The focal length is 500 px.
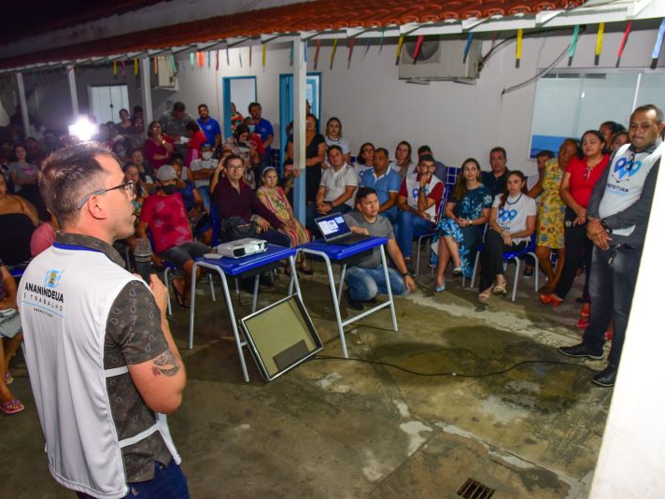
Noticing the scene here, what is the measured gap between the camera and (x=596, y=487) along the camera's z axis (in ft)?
5.96

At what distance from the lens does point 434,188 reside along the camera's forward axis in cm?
610

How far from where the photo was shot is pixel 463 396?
3508 mm

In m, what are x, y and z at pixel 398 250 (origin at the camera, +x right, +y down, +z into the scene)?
(0.64, 0.01, 4.91)

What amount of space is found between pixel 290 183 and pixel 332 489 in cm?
429

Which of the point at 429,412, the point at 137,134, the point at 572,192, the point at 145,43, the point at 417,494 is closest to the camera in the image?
the point at 417,494

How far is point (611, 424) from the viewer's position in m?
1.74

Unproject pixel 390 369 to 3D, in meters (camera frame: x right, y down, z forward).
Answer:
(0.45, 0.92, 3.85)

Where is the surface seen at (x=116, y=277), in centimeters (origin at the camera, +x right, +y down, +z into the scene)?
(-56, 7, 129)

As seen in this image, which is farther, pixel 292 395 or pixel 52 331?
pixel 292 395

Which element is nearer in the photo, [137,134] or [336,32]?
[336,32]

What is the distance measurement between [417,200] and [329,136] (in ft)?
6.71

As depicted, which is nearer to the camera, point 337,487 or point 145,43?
point 337,487

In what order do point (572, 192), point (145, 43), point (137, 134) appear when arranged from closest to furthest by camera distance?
point (572, 192) → point (145, 43) → point (137, 134)

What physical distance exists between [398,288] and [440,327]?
59 centimetres

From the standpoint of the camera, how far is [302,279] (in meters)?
5.82

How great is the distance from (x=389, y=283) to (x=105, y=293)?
364cm

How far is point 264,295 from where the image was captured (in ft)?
17.5

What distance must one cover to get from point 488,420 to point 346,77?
252 inches

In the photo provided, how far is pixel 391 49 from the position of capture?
753cm

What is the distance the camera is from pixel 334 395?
11.5ft

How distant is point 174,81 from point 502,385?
10268 millimetres

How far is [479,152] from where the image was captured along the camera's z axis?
6.90 meters
